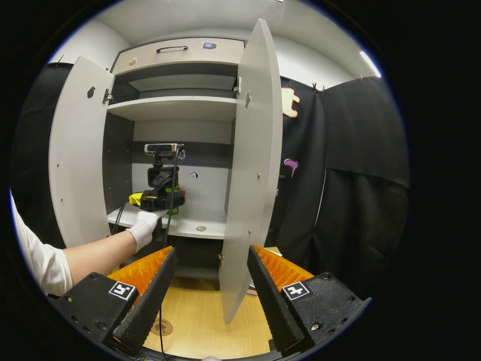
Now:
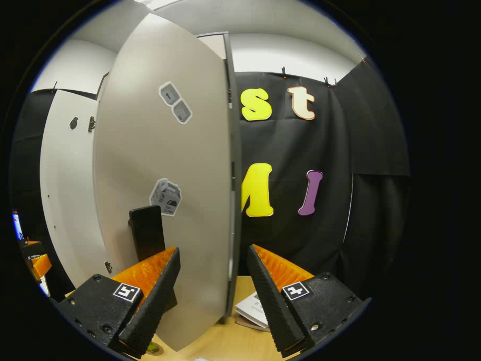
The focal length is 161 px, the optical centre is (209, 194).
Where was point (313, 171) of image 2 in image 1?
[290, 160]
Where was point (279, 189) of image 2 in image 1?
hidden
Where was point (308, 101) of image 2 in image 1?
[294, 102]
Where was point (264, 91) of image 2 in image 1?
hidden
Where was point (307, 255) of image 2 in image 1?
[283, 235]
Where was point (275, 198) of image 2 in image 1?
hidden
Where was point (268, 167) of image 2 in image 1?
hidden
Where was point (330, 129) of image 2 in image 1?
[309, 128]
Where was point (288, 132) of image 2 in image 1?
hidden
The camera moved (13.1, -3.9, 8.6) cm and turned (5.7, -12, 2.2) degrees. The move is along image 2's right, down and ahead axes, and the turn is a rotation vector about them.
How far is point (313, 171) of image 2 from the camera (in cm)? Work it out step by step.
Same point in image 1: (290, 160)
Lens distortion: too large to triangulate
Depth ≈ 77.9 cm
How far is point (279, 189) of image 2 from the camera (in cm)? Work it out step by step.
Same point in image 1: hidden, so can't triangulate
Depth ≈ 83.4 cm
